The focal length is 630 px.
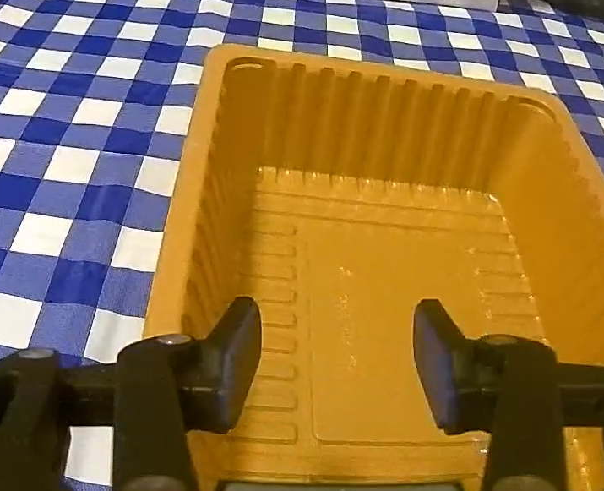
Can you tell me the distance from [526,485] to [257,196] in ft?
0.977

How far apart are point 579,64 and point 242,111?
0.353m

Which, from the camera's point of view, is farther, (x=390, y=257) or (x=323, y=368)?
(x=390, y=257)

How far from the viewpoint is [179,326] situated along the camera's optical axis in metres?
0.208

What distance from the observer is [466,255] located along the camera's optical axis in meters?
0.346

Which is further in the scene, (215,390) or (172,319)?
(172,319)

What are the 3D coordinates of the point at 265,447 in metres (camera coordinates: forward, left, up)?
(0.252, 0.016, -0.084)

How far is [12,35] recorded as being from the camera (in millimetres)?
435

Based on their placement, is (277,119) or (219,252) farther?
(277,119)

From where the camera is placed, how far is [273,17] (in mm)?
508

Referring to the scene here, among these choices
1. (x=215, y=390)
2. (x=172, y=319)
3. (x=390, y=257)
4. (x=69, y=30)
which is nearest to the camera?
(x=215, y=390)

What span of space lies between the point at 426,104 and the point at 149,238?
17.3 cm

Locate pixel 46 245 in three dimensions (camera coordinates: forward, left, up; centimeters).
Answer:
(30.4, 13.0, -0.3)

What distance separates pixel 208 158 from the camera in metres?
0.271

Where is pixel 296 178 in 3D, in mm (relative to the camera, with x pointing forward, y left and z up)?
(368, 3, 39)

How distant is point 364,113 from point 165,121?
0.127 metres

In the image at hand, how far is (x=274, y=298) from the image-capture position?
305 mm

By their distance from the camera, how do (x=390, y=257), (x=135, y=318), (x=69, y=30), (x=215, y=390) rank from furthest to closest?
(x=69, y=30)
(x=390, y=257)
(x=135, y=318)
(x=215, y=390)

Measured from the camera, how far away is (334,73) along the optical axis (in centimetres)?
34.2

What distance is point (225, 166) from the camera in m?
0.304

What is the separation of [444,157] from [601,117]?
7.40 inches

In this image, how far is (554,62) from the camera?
516mm

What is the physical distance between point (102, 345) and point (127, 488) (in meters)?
0.216
